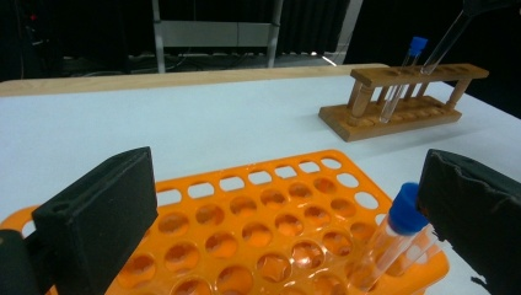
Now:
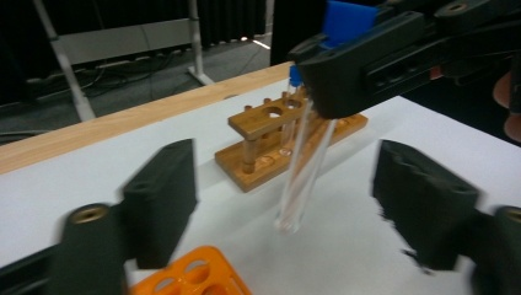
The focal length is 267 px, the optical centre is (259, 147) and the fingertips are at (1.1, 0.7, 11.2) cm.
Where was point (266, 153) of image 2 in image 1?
[367, 116]
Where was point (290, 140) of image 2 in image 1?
[389, 112]
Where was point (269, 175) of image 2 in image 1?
[369, 133]
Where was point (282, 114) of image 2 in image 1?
[398, 76]
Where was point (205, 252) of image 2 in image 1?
[335, 153]
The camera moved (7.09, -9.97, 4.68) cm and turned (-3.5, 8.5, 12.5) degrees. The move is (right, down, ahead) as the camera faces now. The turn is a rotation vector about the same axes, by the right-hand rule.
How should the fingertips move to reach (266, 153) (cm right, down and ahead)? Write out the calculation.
Match in image 1: (367, 116)
Lens distortion: small
With the camera's turn undone = (367, 116) rotated by (3.5, -8.5, -12.5) degrees = (314, 83)
Shift in y = 83 - 153 = -70 px
Pixels from centre = 83 - 147 = -64 px
Depth = (focal length * move down - pixels from centre * move ahead) / shift = (267 * (-9.97) - (-64) * 4.68) / (-70) = (-2661.99 - (-299.52)) / (-70) = -2362.47 / (-70) = 33.7 cm
Right of the camera = (x - centre x) * depth / focal length = (266 - 259) * 33.7 / 267 = 0.9 cm
Down from the camera = (y - centre y) * depth / focal length = (153 - 147) * 33.7 / 267 = 0.8 cm
Offset = (right, down, depth) - fingertips = (0.9, 0.8, 33.7) - (1.1, 0.7, 11.2) = (-0.2, 0.1, 22.5) cm
Between the fingers? no
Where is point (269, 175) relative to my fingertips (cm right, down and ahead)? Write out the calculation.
Match in image 1: (369, 133)
Lens distortion: small
With the camera's turn undone = (369, 133) rotated by (3.5, -8.5, -12.5) degrees = (319, 99)
Shift in y = 99 - 175 = -76 px
Pixels from centre = 99 - 147 = -48 px
Depth = (focal length * move down - pixels from centre * move ahead) / shift = (267 * (-9.97) - (-48) * 4.68) / (-76) = (-2661.99 - (-224.64)) / (-76) = -2437.35 / (-76) = 32.1 cm
Right of the camera = (x - centre x) * depth / focal length = (269 - 259) * 32.1 / 267 = 1.2 cm
Down from the camera = (y - centre y) * depth / focal length = (175 - 147) * 32.1 / 267 = 3.4 cm
Offset = (right, down, depth) - fingertips = (1.2, 3.4, 32.1) - (1.1, 0.7, 11.2) = (0.1, 2.7, 20.9) cm
Between the fingers? no
